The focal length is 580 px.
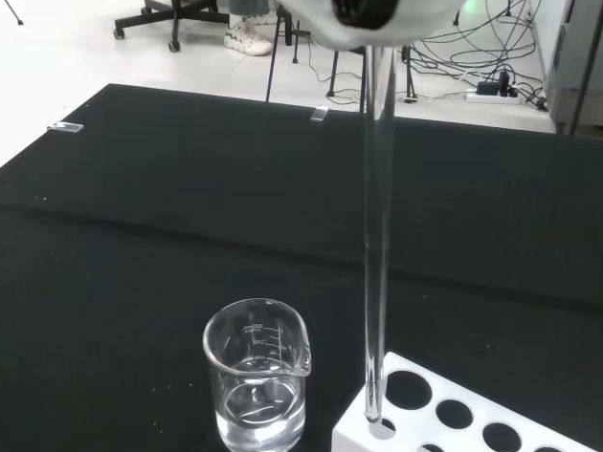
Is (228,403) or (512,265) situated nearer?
(228,403)

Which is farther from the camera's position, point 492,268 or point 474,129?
point 474,129

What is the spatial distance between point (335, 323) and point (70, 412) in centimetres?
22.6

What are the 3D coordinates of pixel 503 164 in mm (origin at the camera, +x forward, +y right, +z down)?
(736, 254, -77)

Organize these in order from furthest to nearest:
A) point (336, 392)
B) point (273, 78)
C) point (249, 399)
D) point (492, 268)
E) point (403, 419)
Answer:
point (273, 78)
point (492, 268)
point (336, 392)
point (249, 399)
point (403, 419)

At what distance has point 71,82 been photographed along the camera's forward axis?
108.47 inches

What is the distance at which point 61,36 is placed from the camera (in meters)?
3.220

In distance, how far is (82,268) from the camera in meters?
0.584

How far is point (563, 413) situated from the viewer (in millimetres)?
449

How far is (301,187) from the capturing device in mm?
697

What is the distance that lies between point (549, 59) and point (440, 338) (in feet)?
8.050

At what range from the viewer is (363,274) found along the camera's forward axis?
57.4 cm

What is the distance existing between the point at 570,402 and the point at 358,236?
0.838 feet

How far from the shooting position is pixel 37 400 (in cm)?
46.0

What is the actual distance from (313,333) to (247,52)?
8.921 ft

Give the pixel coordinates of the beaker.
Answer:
[257,375]

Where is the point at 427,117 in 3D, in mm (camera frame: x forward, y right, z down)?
(2476, 531, -462)

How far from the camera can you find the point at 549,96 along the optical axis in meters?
2.462
